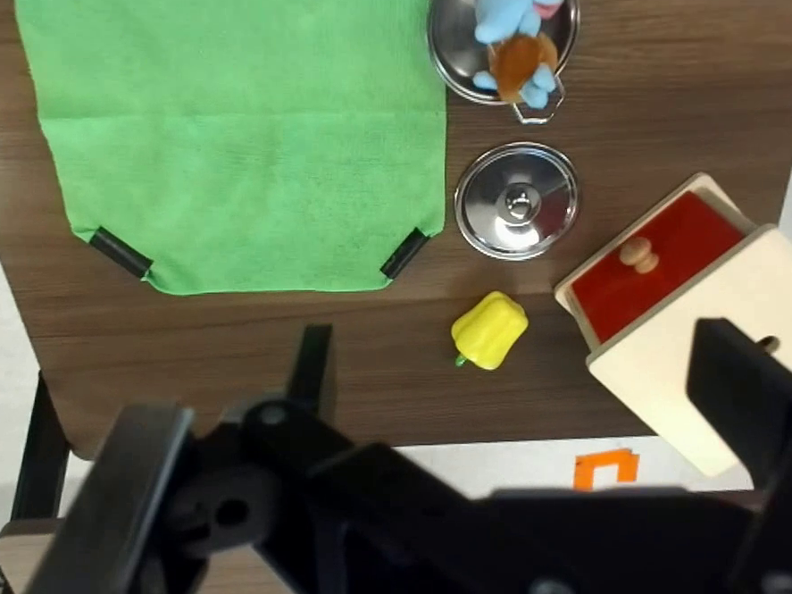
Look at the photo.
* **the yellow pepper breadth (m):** 0.050
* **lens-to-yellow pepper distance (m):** 0.523
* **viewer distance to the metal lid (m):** 0.508
